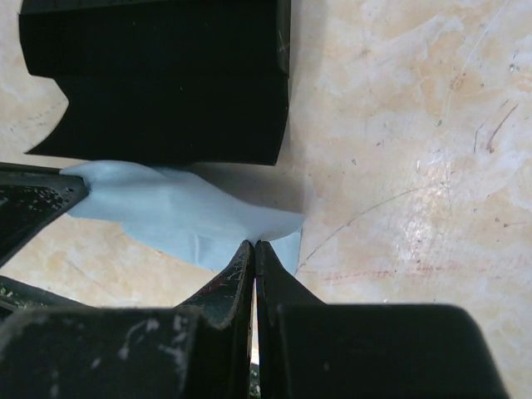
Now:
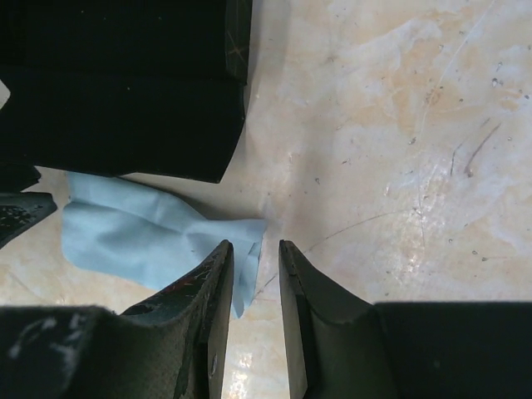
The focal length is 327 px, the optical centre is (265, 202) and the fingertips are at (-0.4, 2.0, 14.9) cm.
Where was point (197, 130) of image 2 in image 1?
[248, 120]
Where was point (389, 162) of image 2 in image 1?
[418, 143]
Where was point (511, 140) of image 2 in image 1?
[528, 118]
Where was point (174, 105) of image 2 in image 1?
[225, 100]
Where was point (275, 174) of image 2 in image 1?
[315, 158]
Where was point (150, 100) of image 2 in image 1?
[202, 97]
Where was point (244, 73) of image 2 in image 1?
[288, 68]
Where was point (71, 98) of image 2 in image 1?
[127, 101]
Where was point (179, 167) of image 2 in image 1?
[235, 154]
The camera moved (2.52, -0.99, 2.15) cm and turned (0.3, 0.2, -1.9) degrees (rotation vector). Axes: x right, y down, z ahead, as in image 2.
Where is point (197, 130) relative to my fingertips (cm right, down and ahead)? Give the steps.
In image 1: (248, 120)
Lens distortion: small
With the camera's turn undone = (248, 120) rotated by (-0.3, -0.2, 1.9) degrees = (250, 121)
Disparity in x = 250 - 197 = 53 px
Pixels from centre = 250 - 265 = -15 px
Depth = (focal length * move right - pixels from centre * move ahead) / disparity = (327 * 2.52 - (-15) * 2.15) / 53 = (824.04 - (-32.25)) / 53 = 856.29 / 53 = 16.2 cm
Right of the camera = (x - centre x) * depth / focal length = (197 - 265) * 16.2 / 327 = -3.4 cm
Down from the camera = (y - centre y) * depth / focal length = (130 - 202) * 16.2 / 327 = -3.6 cm
Offset = (right, down, depth) - fingertips = (-3.4, -3.6, 16.2) - (-0.4, 2.0, 14.9) = (-3.0, -5.6, 1.3) cm
Is that point where the fingertips would close? no
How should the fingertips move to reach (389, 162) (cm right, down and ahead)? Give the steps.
In image 1: (418, 143)
Lens distortion: small
With the camera's turn undone = (418, 143) rotated by (-0.3, -0.2, 1.9) degrees = (418, 150)
Disparity in x = 418 - 389 = 29 px
Pixels from centre = 418 - 265 = 153 px
Depth = (focal length * move right - pixels from centre * move ahead) / disparity = (327 * 2.52 - 153 * 2.15) / 29 = (824.04 - 328.95) / 29 = 495.09 / 29 = 17.1 cm
Right of the camera = (x - centre x) * depth / focal length = (389 - 265) * 17.1 / 327 = 6.5 cm
Down from the camera = (y - centre y) * depth / focal length = (162 - 202) * 17.1 / 327 = -2.1 cm
Offset = (right, down, depth) - fingertips = (6.5, -2.1, 17.1) - (-0.4, 2.0, 14.9) = (6.9, -4.1, 2.2) cm
Is that point where the fingertips would close? no
